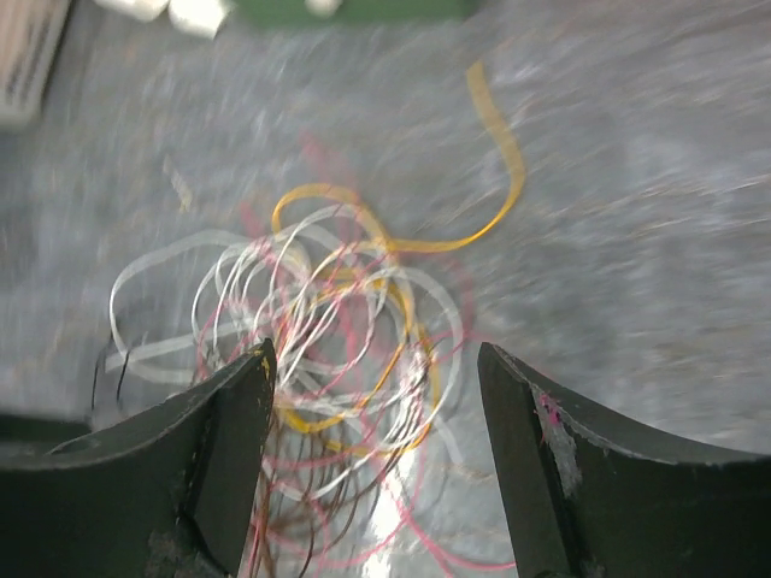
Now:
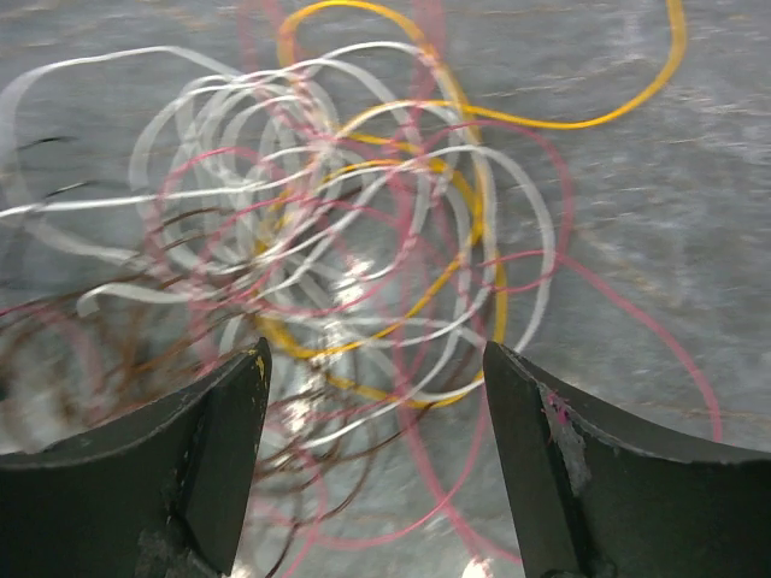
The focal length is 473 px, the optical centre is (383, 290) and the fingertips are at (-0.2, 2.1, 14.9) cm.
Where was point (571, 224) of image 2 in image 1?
[471, 309]
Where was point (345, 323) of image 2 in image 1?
[332, 401]
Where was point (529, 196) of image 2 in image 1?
[439, 295]
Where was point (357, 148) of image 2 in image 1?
[325, 282]
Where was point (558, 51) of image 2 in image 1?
[444, 196]
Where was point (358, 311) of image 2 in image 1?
[340, 391]
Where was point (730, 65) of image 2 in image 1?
[556, 185]
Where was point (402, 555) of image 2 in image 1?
[393, 574]
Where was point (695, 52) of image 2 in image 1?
[532, 180]
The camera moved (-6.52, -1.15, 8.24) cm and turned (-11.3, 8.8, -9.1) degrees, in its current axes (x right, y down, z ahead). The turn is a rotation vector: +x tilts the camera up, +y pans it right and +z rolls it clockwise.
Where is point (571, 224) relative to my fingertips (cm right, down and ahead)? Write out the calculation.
In image 1: (471, 309)
Lens distortion: small
Without the rotation = (471, 309) rotated by (11.3, -8.8, 9.1) degrees = (401, 224)
Shift in x = 401 - 571 = -170 px
Pixels from centre = 401 - 383 = 18 px
Depth = (focal length * move right - pixels from centre * move ahead) / shift = (473 * (-6.52) - 18 * 8.24) / (-170) = (-3083.96 - 148.32) / (-170) = -3232.28 / (-170) = 19.0 cm
Right of the camera = (x - centre x) * depth / focal length = (571 - 383) * 19.0 / 473 = 7.6 cm
Down from the camera = (y - centre y) * depth / focal length = (224 - 290) * 19.0 / 473 = -2.7 cm
From the fingertips = (right, down, depth) - fingertips = (7.6, -2.7, 19.0) - (-0.2, 2.1, 14.9) = (7.8, -4.8, 4.1) cm
Would closing now pinch that exact spot? no
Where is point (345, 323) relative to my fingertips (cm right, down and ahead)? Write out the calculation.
In image 1: (332, 401)
Lens distortion: small
Without the rotation = (332, 401) rotated by (11.3, -8.8, 9.1) degrees = (249, 293)
Shift in x = 249 - 345 = -96 px
Pixels from centre = 249 - 383 = -134 px
Depth = (focal length * move right - pixels from centre * move ahead) / shift = (473 * (-6.52) - (-134) * 8.24) / (-96) = (-3083.96 - (-1104.16)) / (-96) = -1979.8 / (-96) = 20.6 cm
Right of the camera = (x - centre x) * depth / focal length = (345 - 383) * 20.6 / 473 = -1.7 cm
Down from the camera = (y - centre y) * depth / focal length = (323 - 290) * 20.6 / 473 = 1.4 cm
From the fingertips = (right, down, depth) - fingertips = (-1.7, 1.4, 20.6) - (-0.2, 2.1, 14.9) = (-1.5, -0.7, 5.7) cm
Would closing now pinch that exact spot? no
